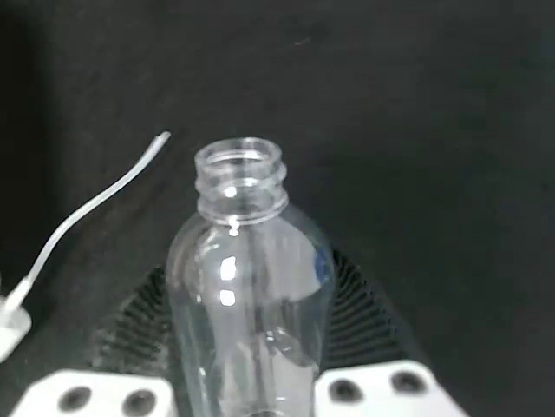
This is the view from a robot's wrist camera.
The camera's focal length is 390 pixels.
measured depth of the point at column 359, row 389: 77 mm
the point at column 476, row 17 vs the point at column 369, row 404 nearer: the point at column 369, row 404
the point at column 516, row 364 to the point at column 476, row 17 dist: 182 mm
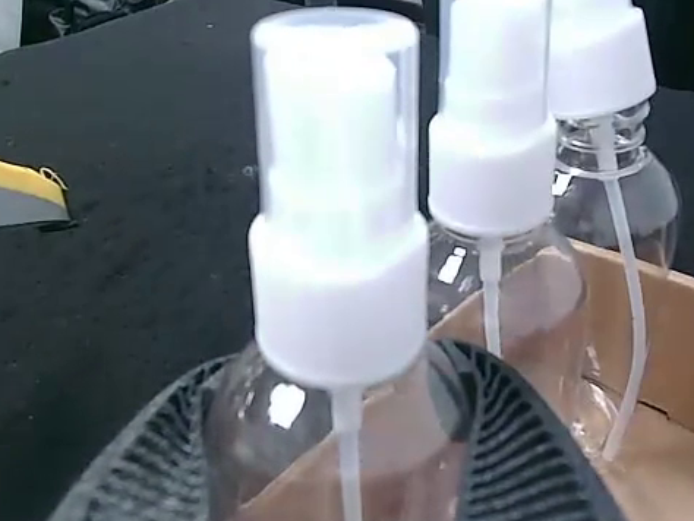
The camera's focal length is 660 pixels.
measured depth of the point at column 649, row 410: 214 mm
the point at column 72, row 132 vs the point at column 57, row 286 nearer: the point at column 57, row 286
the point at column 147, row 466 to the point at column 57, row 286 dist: 223 mm
